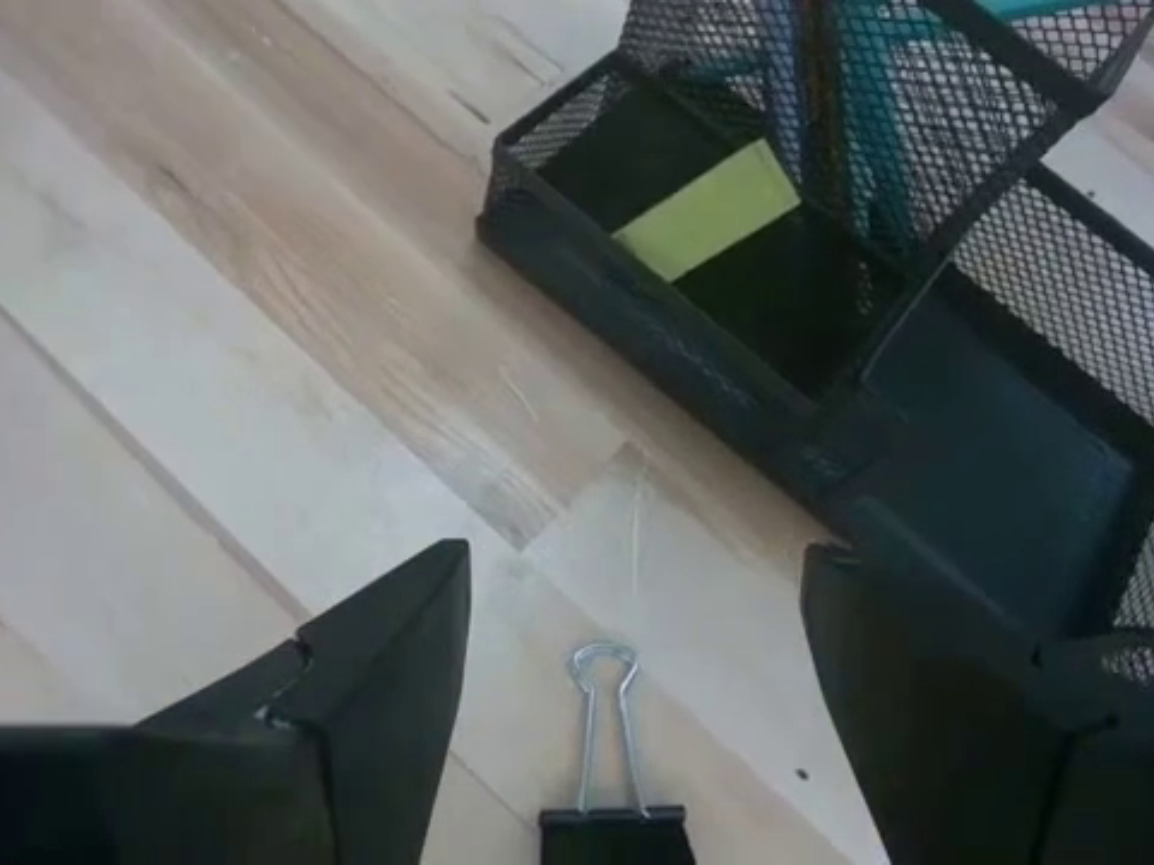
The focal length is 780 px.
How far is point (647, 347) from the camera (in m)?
0.211
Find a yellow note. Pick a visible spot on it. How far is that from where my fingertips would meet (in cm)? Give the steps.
Where the fingertips would meet: pixel (642, 569), depth ≈ 10.9 cm
Yellow note: pixel (736, 200), depth ≈ 21.0 cm
Forward = object depth − fingertip depth = 21.0 − 10.9 = 10.1 cm
Right of the fingertips ≈ 3.5 cm
Down from the fingertips ≈ -8.2 cm
Total distance = √(forward² + right² + down²) = √(10.1² + 3.5² + (-8.2)²) = 13.5 cm
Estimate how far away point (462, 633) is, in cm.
9.9
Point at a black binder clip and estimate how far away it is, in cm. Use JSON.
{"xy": [587, 825], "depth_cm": 16.9}
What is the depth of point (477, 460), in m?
0.200
